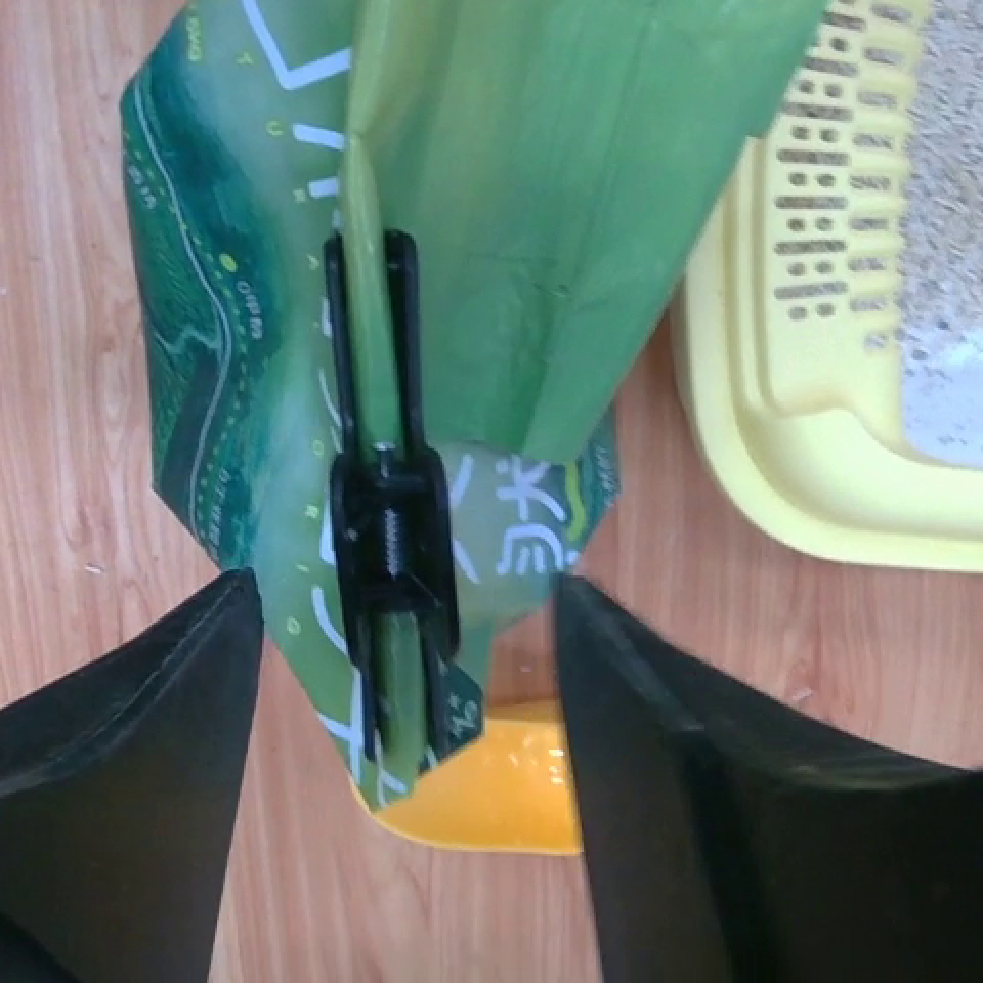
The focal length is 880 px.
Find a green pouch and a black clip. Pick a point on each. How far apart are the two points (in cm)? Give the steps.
Green pouch: at (523, 132), depth ≈ 16.6 cm
Black clip: at (390, 480), depth ≈ 14.9 cm
Offset in the image plane ≈ 7.1 cm
Depth offset = 16.6 − 14.9 = 1.7 cm
Straight-line distance = √(offset in the image plane² + depth offset²) = √(7.1² + 1.7²) = 7.3 cm
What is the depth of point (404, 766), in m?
0.168
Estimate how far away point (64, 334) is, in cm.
32.6
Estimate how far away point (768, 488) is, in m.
0.281
